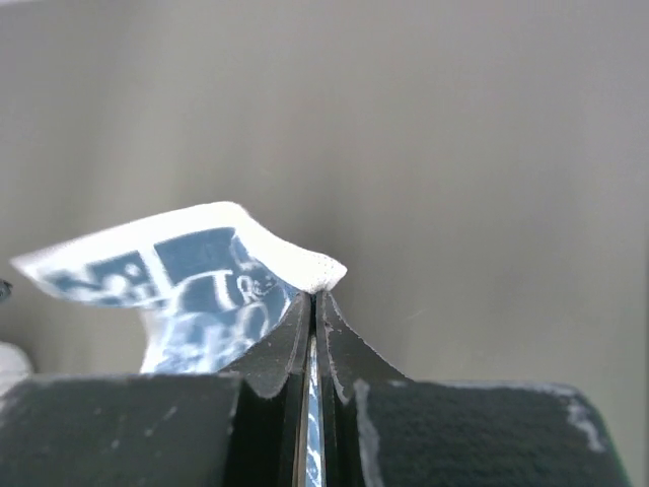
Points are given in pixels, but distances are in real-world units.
Q1. For the log: distance between the point at (x=507, y=304) and the point at (x=249, y=164)?
A1. Roughly 0.278m in a straight line.

Q2. The point at (x=507, y=304) or the point at (x=236, y=140), farther from camera?
A2. That's the point at (x=236, y=140).

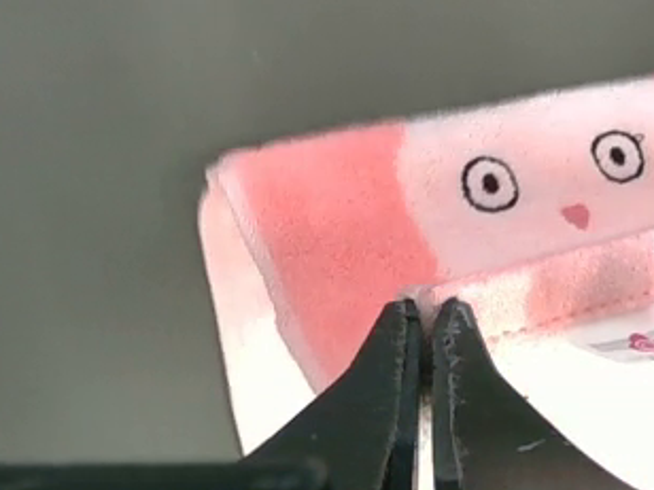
Q3. For the log: distance between the point at (x=149, y=255) and the point at (x=124, y=395)?
A3. Roughly 0.041m in a straight line.

Q4. The point at (x=285, y=452) or the point at (x=149, y=255), farther from camera?
A4. That's the point at (x=149, y=255).

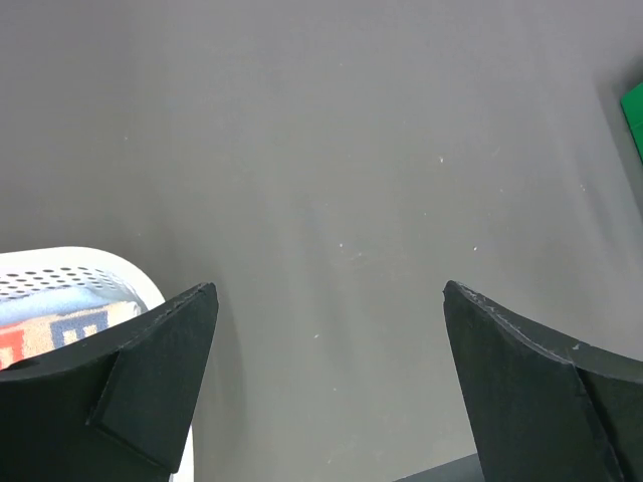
Q5. For the log: distance between the point at (x=429, y=165) and the point at (x=14, y=110)?
A5. Roughly 0.423m in a straight line.

Q6. The point at (x=14, y=110) or the point at (x=151, y=395), farther from camera?
A6. That's the point at (x=14, y=110).

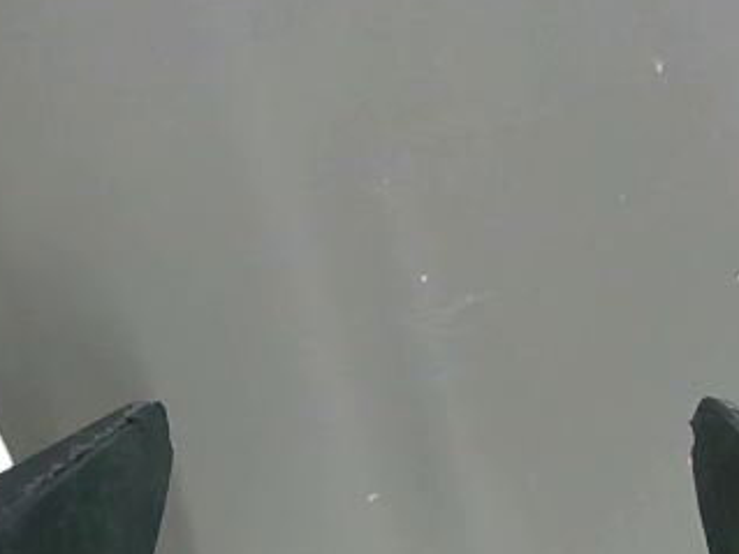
Q7. For the log: distance between the point at (x=656, y=223) and the point at (x=230, y=216)?
A7. Roughly 0.189m in a straight line.

